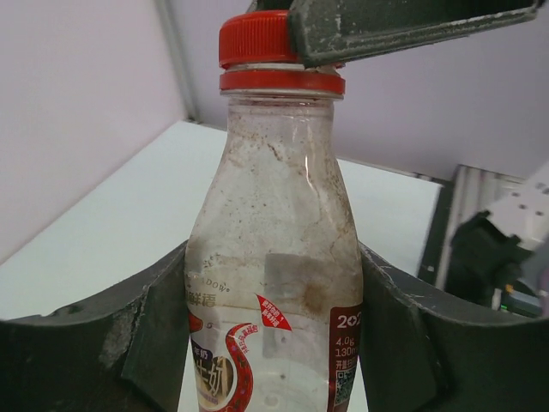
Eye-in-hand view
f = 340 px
camera-to-point at <505, 204> distance - 42 cm.
further back: the point at <189, 82> or the point at <431, 348> - The point at <189, 82>.
distance camera to the point at <451, 219> - 63 cm.
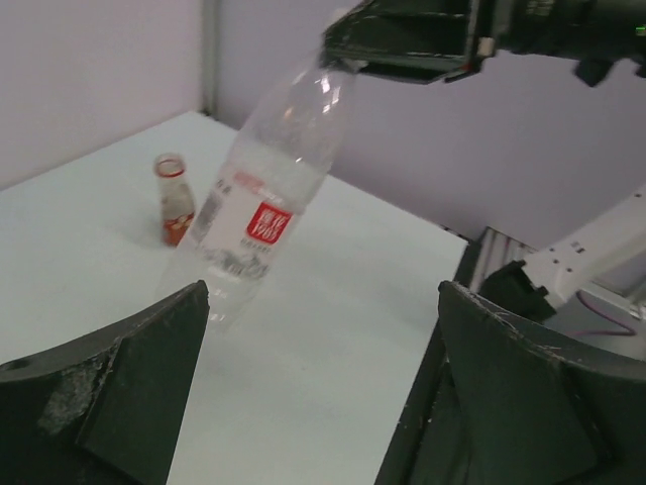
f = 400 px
camera-to-point at <174, 120> distance - 89 cm.
further back: the point at <21, 317> or the point at <567, 225> - The point at <567, 225>.
distance camera to the point at <226, 114> - 101 cm.
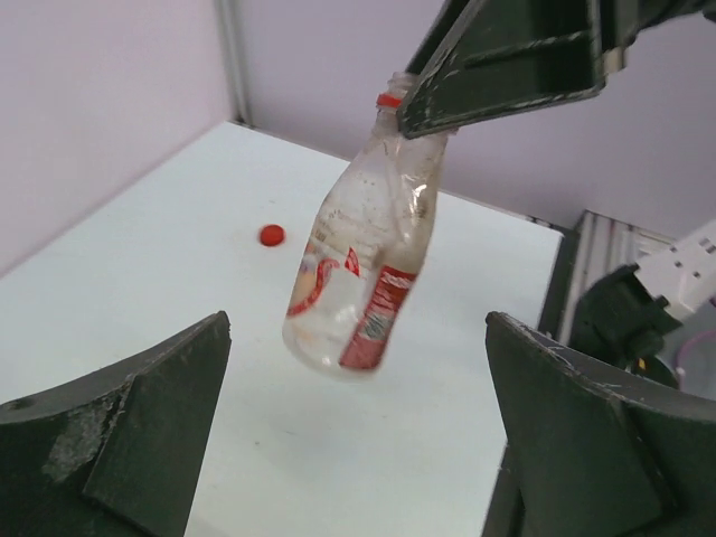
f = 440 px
camera-to-point at <609, 121> distance - 67 cm.
further back: the point at <52, 147> or the point at <508, 63> - The point at <52, 147>.
distance camera to the point at <246, 235> - 69 cm.
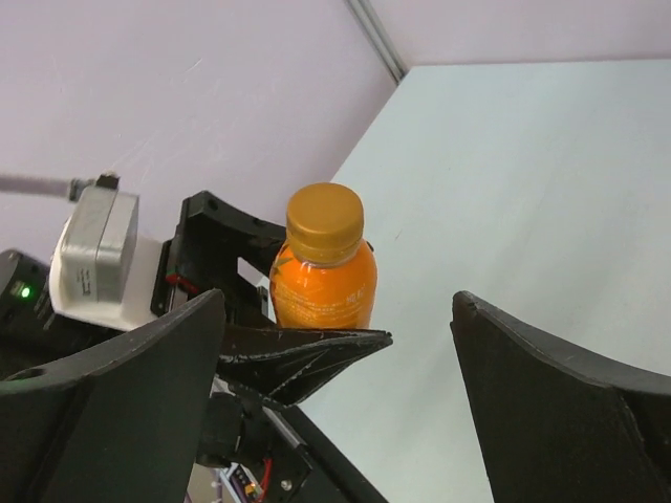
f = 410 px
camera-to-point at <291, 371> distance - 24 cm.
further back: the point at <158, 377> or the point at <223, 281> - The point at <223, 281>.
distance camera to the point at <252, 359> - 23 cm.
